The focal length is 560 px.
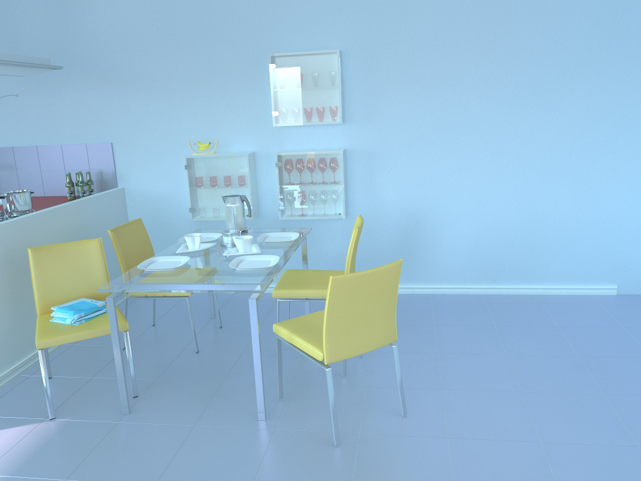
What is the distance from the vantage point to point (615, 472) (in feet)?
6.44

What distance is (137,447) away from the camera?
88.4 inches

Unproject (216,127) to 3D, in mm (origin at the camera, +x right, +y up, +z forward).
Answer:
(-715, 779, 3830)

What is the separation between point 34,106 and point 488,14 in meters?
3.18

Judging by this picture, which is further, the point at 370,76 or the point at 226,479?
the point at 370,76

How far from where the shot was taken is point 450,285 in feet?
12.6

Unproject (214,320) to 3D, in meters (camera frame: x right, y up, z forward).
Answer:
(-0.68, -0.52, 3.56)

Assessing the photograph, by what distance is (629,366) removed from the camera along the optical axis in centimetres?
272

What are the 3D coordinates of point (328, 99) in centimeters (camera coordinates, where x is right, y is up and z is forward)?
(5, 89, 351)

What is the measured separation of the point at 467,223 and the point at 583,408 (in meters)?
1.60

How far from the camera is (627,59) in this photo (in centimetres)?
335

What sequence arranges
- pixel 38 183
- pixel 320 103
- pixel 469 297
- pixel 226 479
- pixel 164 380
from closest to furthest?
pixel 226 479 < pixel 164 380 < pixel 320 103 < pixel 469 297 < pixel 38 183

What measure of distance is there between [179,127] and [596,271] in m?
2.98

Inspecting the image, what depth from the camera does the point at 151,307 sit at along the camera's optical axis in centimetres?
387

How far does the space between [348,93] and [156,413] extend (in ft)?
7.49

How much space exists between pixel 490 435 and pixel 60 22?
12.2ft

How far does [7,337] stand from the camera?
2854mm

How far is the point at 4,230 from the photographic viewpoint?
2.84 m

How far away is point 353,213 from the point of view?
3.83 metres

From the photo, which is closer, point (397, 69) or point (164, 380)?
point (164, 380)

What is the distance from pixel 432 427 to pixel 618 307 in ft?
6.09

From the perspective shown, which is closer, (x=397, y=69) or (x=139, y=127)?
(x=397, y=69)

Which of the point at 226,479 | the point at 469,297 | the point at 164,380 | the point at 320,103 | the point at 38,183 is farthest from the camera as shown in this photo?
the point at 38,183
